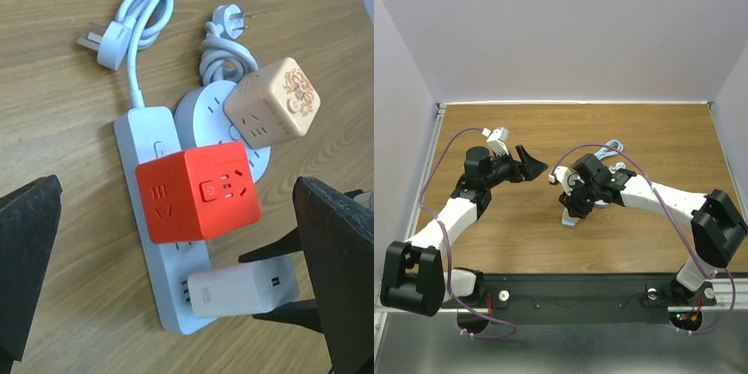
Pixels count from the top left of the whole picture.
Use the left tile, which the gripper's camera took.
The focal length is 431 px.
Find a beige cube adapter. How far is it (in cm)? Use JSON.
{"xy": [275, 101], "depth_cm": 35.0}
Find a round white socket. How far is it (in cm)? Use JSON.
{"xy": [213, 115], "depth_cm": 38.0}
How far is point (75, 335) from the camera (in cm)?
28.6
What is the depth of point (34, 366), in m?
0.27
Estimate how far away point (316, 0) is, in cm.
63.3
